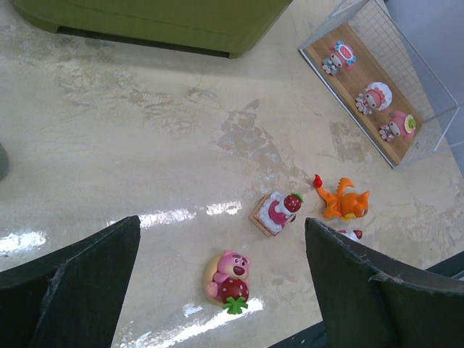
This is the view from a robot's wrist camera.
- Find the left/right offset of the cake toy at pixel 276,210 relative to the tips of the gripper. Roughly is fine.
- 6 cm to the right, more or less.
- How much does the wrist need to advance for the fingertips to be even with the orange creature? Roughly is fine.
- 16 cm forward.
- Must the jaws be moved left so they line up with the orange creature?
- Nope.
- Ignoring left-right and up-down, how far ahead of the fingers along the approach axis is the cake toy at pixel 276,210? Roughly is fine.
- It's 12 cm.
